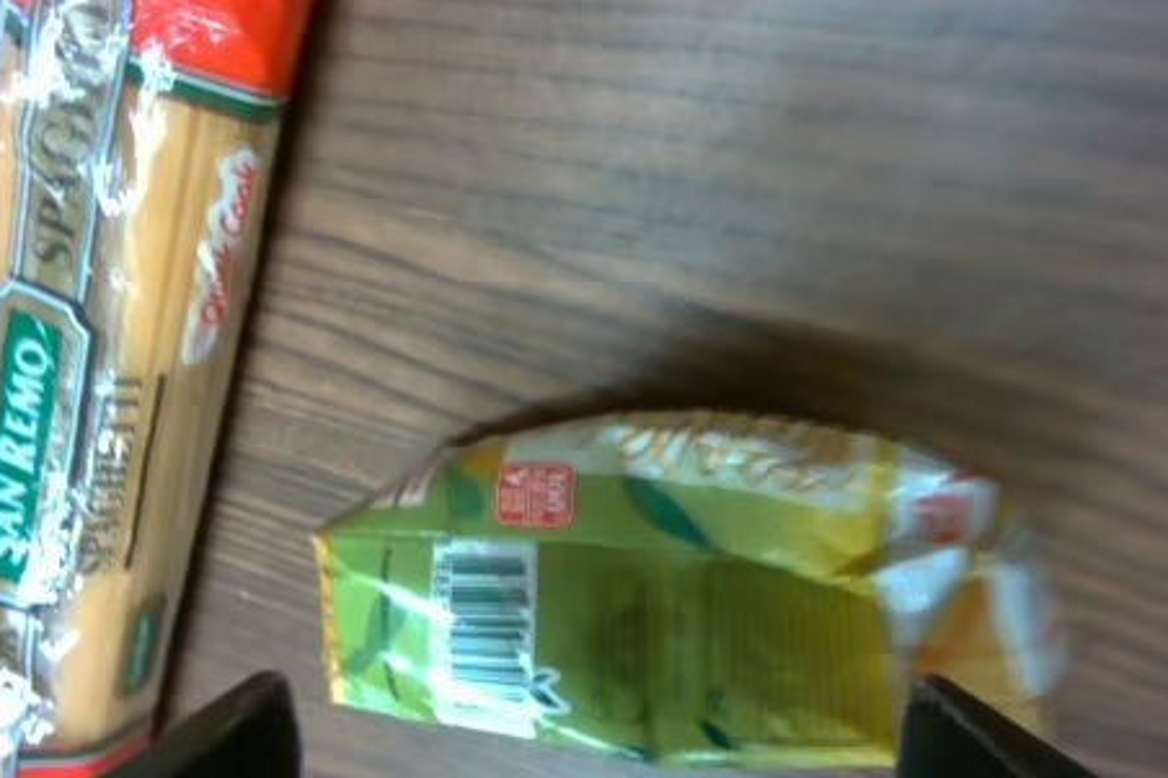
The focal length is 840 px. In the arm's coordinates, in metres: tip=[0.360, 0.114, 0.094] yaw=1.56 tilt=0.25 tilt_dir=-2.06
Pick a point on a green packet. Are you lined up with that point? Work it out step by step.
Green packet: at (667, 588)
Where the gripper would land: (675, 492)
Error right in the picture ≈ 0.001 m
Error up in the picture ≈ -0.015 m
Picture right, in the arm's axes = (cos(yaw), sin(yaw)) = (cos(1.56), sin(1.56)) = (0.011, 1.000)
Picture up, in the arm's axes = (-sin(yaw), cos(yaw)) = (-1.000, 0.011)
Move = error right × picture right + error up × picture up = 0.001 × (0.011, 1.000) + (-0.015) × (-1.000, 0.011) = (0.015, 0.001) m
Target = tip + move = (0.360, 0.114) + (0.015, 0.001) = (0.375, 0.115) m
Length of the move = √(0.015² + 0.001²) = 0.015 m
Lined up (within 0.02 m)? 0.015 < 0.02, so yes
